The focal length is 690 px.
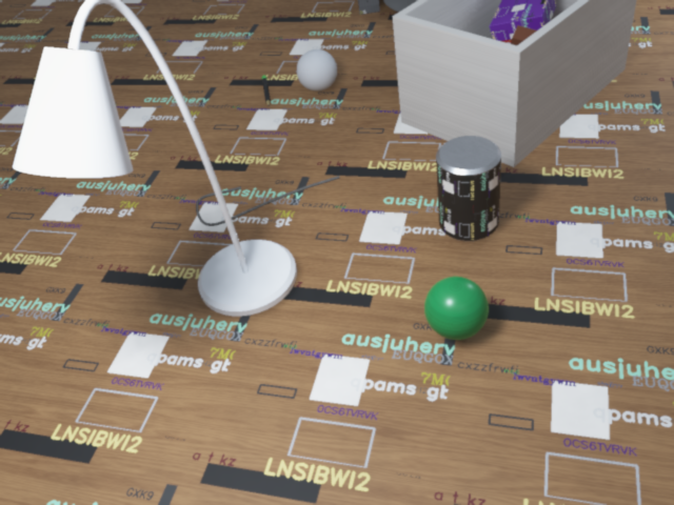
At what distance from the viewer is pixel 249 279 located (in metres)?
0.818

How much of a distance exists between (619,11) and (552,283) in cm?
44.9

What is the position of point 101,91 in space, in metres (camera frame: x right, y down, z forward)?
(-0.177, -0.122, 0.516)

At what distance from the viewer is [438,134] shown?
1000 mm

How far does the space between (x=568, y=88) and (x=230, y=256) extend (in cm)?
51.8

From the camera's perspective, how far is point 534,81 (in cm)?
87.0

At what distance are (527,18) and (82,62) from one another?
0.696 m

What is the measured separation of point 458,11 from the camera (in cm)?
101.1

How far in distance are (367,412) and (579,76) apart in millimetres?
581

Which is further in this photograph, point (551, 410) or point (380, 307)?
point (380, 307)

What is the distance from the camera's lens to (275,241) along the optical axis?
888 millimetres

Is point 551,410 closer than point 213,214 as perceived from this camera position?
Yes

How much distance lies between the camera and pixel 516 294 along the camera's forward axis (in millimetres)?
768

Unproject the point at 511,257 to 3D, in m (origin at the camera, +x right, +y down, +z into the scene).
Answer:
(0.206, 0.006, 0.810)

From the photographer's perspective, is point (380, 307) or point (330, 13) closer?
point (380, 307)

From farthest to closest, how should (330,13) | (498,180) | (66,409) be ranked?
(330,13), (498,180), (66,409)

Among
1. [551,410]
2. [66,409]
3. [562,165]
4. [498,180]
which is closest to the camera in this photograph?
[551,410]

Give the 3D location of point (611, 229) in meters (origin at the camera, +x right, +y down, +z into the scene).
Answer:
(0.328, -0.027, 0.820)

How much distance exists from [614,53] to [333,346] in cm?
63.1

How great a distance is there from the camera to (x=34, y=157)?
50.2 centimetres

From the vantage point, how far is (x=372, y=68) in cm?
117.4

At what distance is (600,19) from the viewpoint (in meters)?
0.933

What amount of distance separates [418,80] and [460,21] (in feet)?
0.458
